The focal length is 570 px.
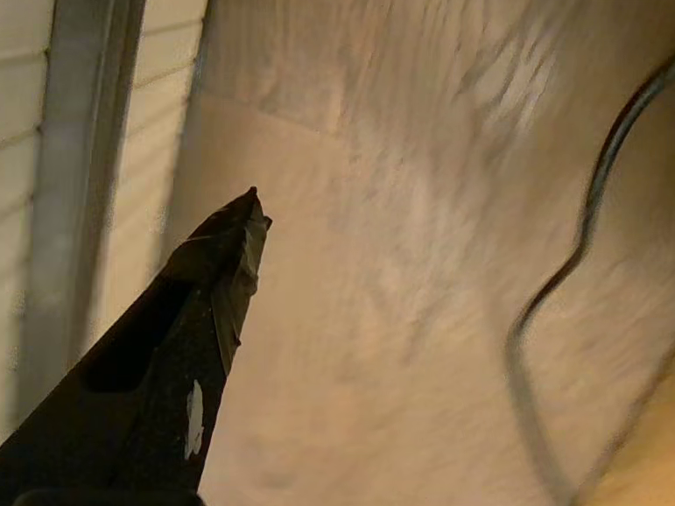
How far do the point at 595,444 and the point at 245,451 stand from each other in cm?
35.5

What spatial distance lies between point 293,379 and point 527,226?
25.4cm

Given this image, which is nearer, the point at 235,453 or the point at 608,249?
the point at 608,249

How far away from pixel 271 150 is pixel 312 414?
0.259m

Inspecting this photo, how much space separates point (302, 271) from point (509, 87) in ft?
0.731

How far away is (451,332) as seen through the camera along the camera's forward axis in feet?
1.666

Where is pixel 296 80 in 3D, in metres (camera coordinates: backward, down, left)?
(-0.421, -0.125, 0.029)

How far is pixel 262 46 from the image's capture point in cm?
41.3

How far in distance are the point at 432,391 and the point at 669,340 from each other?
231 mm

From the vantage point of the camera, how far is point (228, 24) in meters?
0.409

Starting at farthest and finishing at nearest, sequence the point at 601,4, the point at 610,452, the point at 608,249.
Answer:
the point at 610,452, the point at 608,249, the point at 601,4

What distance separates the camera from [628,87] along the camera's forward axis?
1.322 ft

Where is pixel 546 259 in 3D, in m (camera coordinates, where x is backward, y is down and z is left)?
(-0.471, 0.006, -0.180)

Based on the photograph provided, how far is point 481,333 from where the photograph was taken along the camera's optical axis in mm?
507

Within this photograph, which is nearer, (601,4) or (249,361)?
(601,4)

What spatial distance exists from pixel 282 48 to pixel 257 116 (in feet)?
0.174

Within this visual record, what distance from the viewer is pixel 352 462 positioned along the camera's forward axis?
0.582 meters

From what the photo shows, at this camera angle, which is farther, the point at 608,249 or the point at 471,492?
the point at 471,492

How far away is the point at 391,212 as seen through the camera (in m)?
0.461

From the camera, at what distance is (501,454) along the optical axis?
1.872ft

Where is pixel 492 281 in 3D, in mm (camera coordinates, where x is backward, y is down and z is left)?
(-483, 25, -135)

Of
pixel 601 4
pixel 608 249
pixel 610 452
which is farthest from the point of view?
pixel 610 452

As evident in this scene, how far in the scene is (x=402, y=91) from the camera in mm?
419
